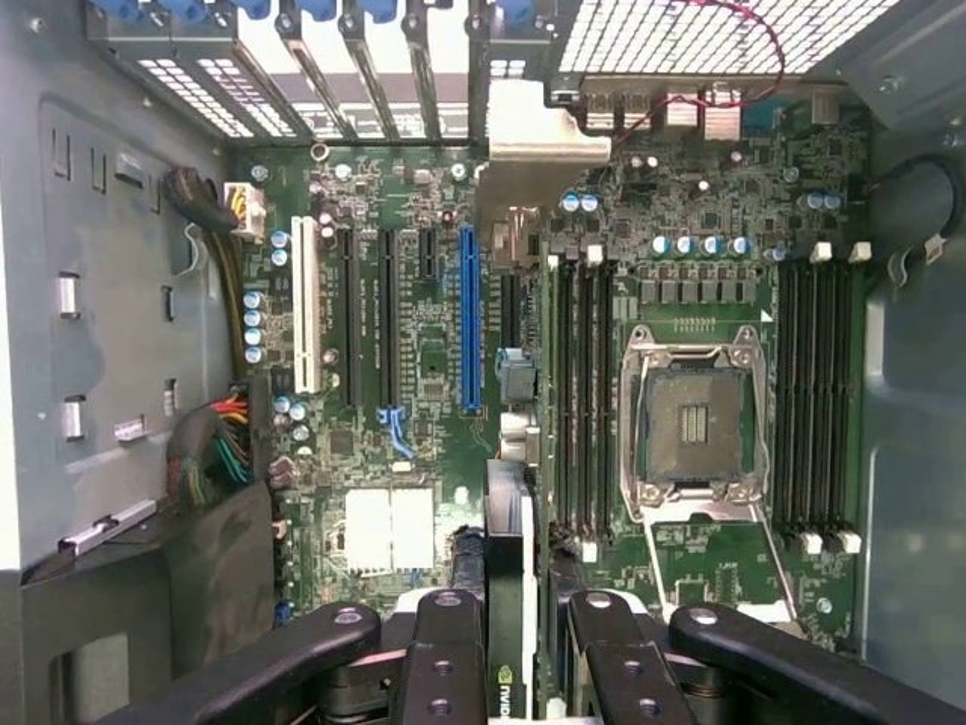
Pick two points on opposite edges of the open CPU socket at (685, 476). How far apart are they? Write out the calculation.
Actual size ≈ 7.9 cm
Opposite edges: (620, 485), (768, 467)
Size in pixels = √((768 - 620)² + (485 - 467)²) = 149 px
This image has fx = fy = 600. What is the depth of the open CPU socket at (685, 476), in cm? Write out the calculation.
Depth = focal length · actual size / size in pixels = 600 · 7.9 / 149 = 31.8 cm
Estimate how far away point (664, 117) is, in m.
0.275
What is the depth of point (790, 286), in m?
0.301
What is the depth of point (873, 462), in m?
0.305
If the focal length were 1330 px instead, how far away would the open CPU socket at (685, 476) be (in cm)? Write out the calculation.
Depth = focal length · actual size / size in pixels = 1330 · 7.9 / 149 = 70.5 cm
